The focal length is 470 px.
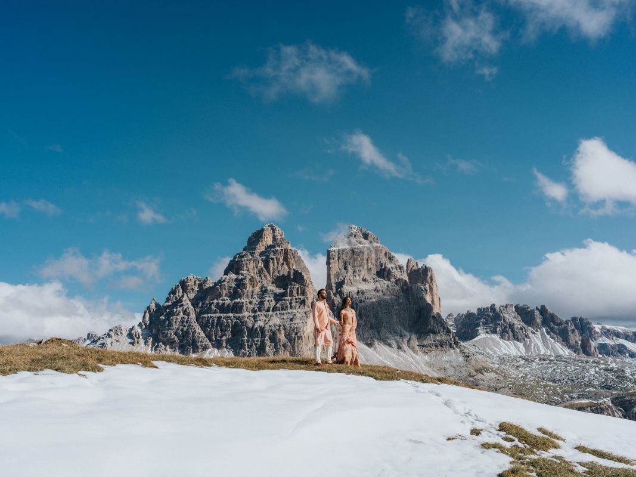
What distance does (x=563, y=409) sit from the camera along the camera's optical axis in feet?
65.8

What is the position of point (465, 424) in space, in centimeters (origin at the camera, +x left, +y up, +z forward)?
(-501, -634, 1589)

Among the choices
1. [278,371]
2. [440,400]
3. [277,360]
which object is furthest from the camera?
[277,360]

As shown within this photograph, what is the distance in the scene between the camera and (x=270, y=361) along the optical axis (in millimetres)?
29625

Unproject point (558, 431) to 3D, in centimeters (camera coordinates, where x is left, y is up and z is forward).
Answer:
(-840, -675, 1633)

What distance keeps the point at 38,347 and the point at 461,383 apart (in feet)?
81.1

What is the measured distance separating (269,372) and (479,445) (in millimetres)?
12551

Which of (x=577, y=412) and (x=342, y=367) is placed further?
(x=342, y=367)

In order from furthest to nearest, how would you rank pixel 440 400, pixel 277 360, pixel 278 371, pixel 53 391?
pixel 277 360
pixel 278 371
pixel 440 400
pixel 53 391

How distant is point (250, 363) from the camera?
1110 inches

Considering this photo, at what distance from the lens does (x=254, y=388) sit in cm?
1906

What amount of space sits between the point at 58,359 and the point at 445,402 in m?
16.8

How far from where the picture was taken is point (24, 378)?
17062 millimetres

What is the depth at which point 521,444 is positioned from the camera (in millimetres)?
14523

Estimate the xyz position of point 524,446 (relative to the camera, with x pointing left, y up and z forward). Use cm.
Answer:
(-633, -639, 1432)

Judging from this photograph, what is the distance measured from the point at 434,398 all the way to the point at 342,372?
6.83m

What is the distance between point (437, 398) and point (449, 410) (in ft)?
6.40

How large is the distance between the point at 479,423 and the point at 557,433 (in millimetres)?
2638

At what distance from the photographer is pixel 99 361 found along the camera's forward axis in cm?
2245

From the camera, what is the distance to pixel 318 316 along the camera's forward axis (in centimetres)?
2812

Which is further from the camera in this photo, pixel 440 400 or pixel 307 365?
pixel 307 365

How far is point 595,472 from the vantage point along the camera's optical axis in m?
12.7

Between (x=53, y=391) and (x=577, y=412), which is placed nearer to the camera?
(x=53, y=391)
